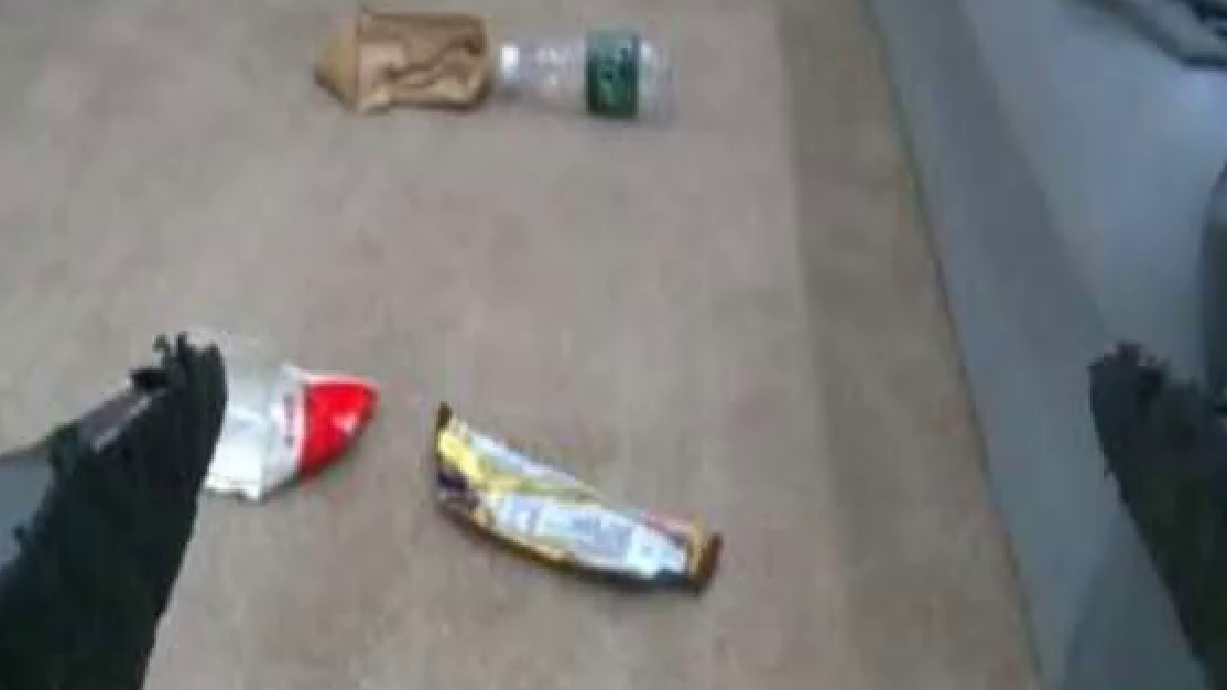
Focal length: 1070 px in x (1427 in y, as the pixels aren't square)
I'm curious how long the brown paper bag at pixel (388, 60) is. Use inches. 7.2in or so.
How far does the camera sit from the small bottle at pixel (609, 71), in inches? About 43.3in.
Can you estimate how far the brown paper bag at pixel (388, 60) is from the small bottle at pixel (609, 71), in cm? It comes to 22.8cm.
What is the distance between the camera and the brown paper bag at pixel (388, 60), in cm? I'd say 110.6cm.
